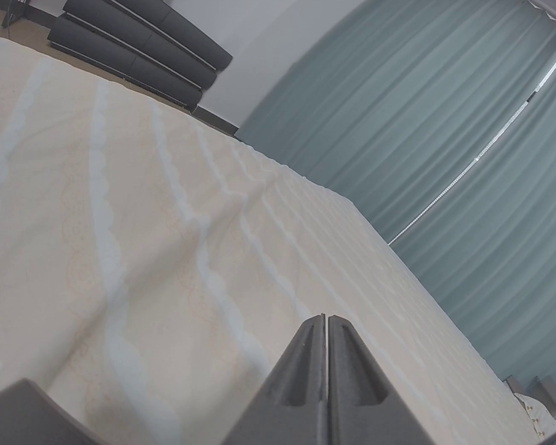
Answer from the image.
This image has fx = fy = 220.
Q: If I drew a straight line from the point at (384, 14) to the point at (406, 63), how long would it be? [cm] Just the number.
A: 59
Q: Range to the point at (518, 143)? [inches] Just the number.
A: 29
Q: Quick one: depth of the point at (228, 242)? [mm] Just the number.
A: 205
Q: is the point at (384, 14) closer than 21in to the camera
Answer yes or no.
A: No.
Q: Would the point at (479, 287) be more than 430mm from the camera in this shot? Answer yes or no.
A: Yes.
